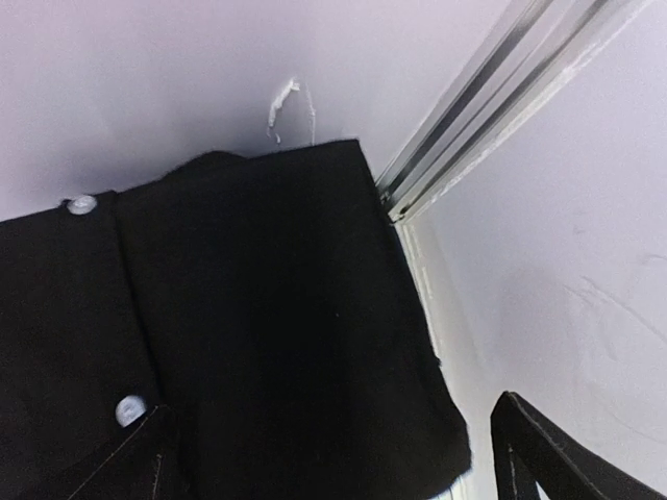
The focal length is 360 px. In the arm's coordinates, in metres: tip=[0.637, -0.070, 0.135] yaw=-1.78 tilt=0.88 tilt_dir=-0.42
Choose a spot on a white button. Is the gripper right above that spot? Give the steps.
White button: at (130, 408)
Spot straight below the gripper: (304, 420)
Offset right in the picture ≈ -0.067 m
Offset up in the picture ≈ -0.001 m
Picture right, in the arm's axes = (cos(yaw), sin(yaw)) = (cos(-1.78), sin(-1.78)) = (-0.208, -0.978)
Picture up, in the arm's axes = (-sin(yaw), cos(yaw)) = (0.978, -0.208)
Move = offset right * picture right + offset up * picture up = -0.067 * (-0.208, -0.978) + (-0.001) * (0.978, -0.208) = (0.013, 0.066) m
Goal = tip + move = (0.637, -0.070) + (0.013, 0.066) = (0.650, -0.004) m
Distance to move = sqrt(0.013^2 + 0.066^2) = 0.067 m
Lined up (within 0.02 m)? 0.067 >= 0.02, so no
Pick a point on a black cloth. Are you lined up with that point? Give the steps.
Black cloth: at (261, 286)
Spot straight below the gripper: (304, 420)
Offset right in the picture ≈ -0.018 m
Offset up in the picture ≈ 0.051 m
Picture right, in the arm's axes = (cos(yaw), sin(yaw)) = (cos(-1.78), sin(-1.78)) = (-0.208, -0.978)
Picture up, in the arm's axes = (-sin(yaw), cos(yaw)) = (0.978, -0.208)
Move = offset right * picture right + offset up * picture up = -0.018 * (-0.208, -0.978) + 0.051 * (0.978, -0.208) = (0.054, 0.007) m
Goal = tip + move = (0.637, -0.070) + (0.054, 0.007) = (0.691, -0.063) m
Distance to move = sqrt(0.054^2 + 0.007^2) = 0.054 m
Lined up (within 0.02 m)? 0.054 >= 0.02, so no
